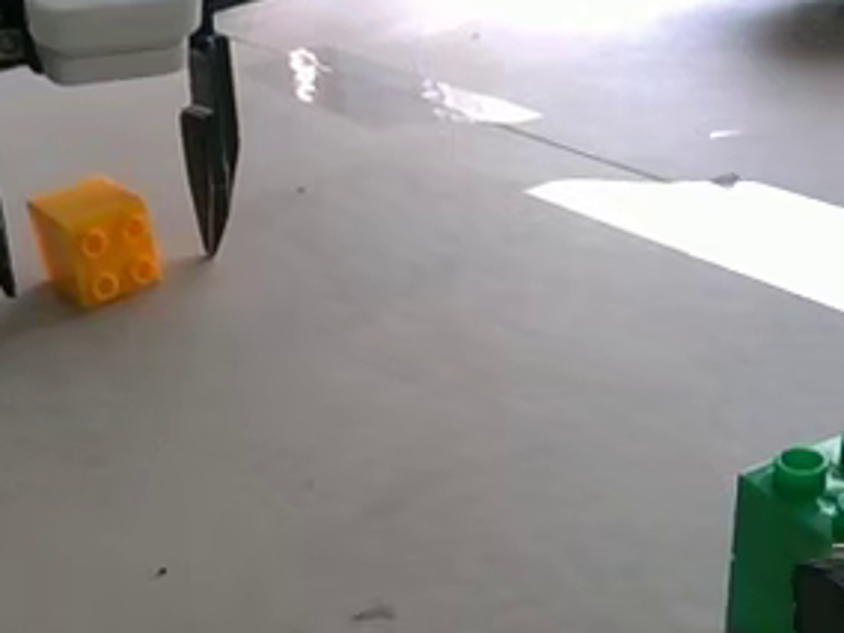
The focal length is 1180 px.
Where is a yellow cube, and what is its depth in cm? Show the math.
Position in the image: (93, 224)
Edges: (81, 184), (114, 301)
Span in the image = sqrt((114 - 81)^2 + (301 - 184)^2) = 122 px
Real span ≈ 4.2 cm
Distance from the camera = focal length * real span / span in the image = 1180 * 4.2 / 122 = 40.6 cm
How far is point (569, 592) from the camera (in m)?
0.242
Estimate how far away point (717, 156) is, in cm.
42.2
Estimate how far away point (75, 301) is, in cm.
39.7
